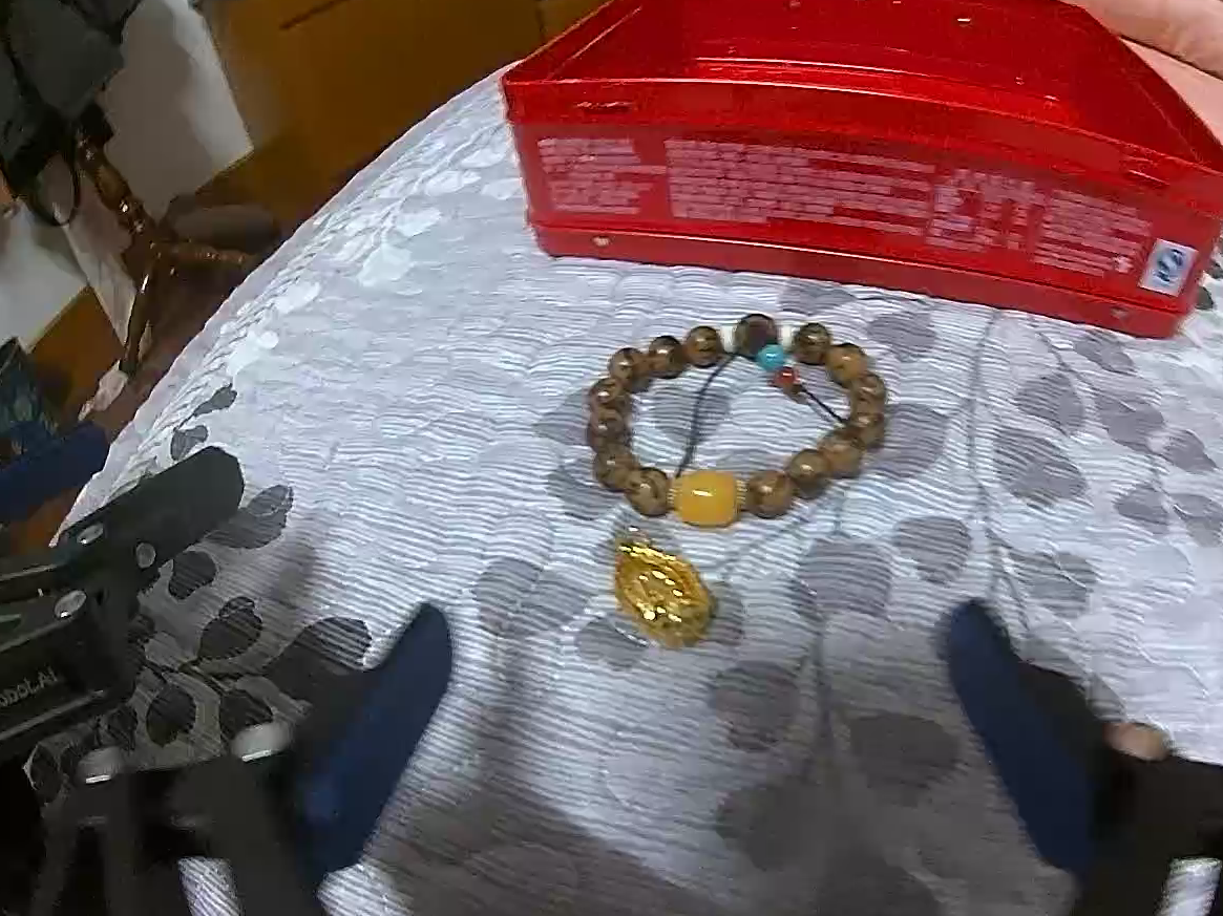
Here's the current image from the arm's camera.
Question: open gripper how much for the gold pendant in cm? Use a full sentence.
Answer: The gold pendant is roughly 1.7cm across.

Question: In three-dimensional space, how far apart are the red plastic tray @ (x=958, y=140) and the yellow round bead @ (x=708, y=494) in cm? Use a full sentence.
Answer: The yellow round bead @ (x=708, y=494) lies at a distance from the red plastic tray @ (x=958, y=140) of about 11.8cm.

